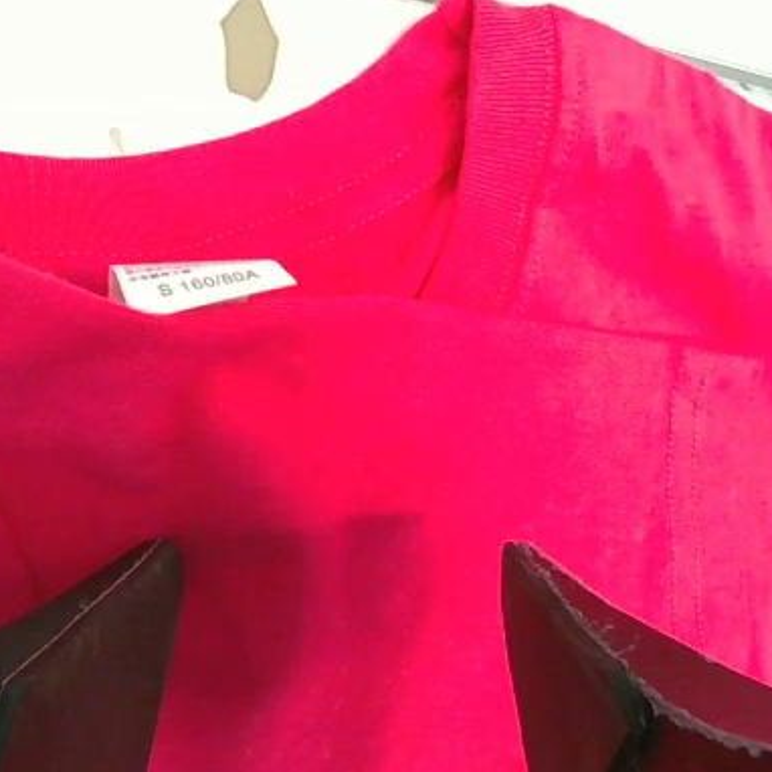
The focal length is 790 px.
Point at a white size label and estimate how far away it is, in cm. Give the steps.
Pixel: (158, 287)
Endpoints: (109, 290), (293, 283)
Apparent size = √((293 − 109)² + (290 − 283)²) = 184 px
Actual size ≈ 3.4 cm
Distance from the camera = focal length × actual size / apparent size = 790 × 3.4 / 184 = 14.6 cm
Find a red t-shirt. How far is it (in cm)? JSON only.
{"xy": [613, 318], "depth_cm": 18.4}
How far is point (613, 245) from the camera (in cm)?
18.0
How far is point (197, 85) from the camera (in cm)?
14.7
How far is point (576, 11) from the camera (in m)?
0.18
